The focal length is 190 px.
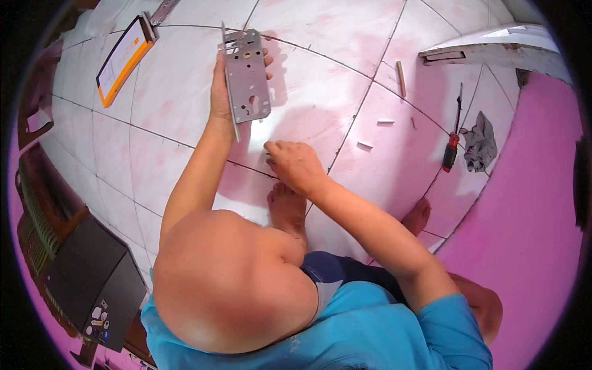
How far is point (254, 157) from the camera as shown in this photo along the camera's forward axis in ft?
1.428

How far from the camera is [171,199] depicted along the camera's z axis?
279 mm

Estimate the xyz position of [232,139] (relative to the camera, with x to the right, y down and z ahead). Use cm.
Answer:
(-12.5, -8.3, 33.1)

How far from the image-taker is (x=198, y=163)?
0.928 ft

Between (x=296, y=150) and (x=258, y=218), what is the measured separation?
246 mm

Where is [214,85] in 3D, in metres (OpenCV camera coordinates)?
(-0.145, -0.168, 0.266)

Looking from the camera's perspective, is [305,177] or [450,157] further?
[450,157]

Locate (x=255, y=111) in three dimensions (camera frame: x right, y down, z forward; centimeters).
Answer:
(-7.5, -12.4, 30.1)

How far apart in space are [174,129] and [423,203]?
721 millimetres

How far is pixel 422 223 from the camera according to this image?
49.1 centimetres

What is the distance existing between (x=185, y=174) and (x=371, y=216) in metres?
0.325

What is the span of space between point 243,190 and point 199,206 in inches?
7.61

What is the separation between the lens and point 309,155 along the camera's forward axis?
0.363 m

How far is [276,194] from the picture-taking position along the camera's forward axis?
18.09 inches

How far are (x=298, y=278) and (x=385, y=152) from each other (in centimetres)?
35.7

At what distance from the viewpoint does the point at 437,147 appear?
403mm

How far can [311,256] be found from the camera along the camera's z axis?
386 mm

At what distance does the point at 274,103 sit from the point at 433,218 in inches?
22.95

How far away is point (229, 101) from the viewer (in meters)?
0.285
